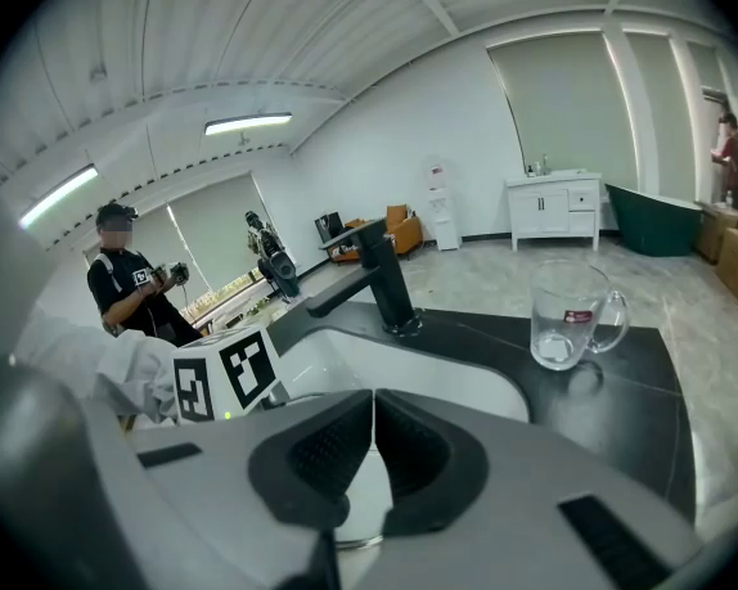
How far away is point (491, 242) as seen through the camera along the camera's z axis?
2354 millimetres

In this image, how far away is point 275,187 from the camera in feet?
11.822

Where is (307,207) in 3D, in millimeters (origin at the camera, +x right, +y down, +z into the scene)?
(-1401, -1994, 4117)

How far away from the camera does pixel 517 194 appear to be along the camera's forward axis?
1593 millimetres

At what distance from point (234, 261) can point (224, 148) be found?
2.083 metres

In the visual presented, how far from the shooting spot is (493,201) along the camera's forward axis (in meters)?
2.161

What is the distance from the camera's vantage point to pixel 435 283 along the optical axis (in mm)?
1977

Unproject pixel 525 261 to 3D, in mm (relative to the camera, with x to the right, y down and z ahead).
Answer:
(1623, -349, 1671)

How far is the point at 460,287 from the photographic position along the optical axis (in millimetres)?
1751

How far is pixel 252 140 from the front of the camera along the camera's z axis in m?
2.667

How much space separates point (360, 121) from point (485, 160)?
6.710 feet

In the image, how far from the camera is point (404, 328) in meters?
0.320

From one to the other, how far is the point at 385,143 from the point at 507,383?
3.415 m

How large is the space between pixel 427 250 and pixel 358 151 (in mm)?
2081

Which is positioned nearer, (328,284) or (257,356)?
(257,356)

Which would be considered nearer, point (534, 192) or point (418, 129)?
point (534, 192)

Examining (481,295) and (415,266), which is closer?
(481,295)

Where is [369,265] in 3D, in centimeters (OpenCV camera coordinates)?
(0.1, -4.3, 28.0)

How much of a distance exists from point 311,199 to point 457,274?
3659 millimetres

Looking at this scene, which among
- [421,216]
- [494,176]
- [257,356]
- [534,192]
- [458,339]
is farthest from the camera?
[421,216]

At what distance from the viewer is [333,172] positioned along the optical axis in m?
3.389

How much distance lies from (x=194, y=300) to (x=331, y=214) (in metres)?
3.183

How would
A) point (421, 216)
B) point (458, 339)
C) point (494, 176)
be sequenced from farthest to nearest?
point (421, 216)
point (494, 176)
point (458, 339)
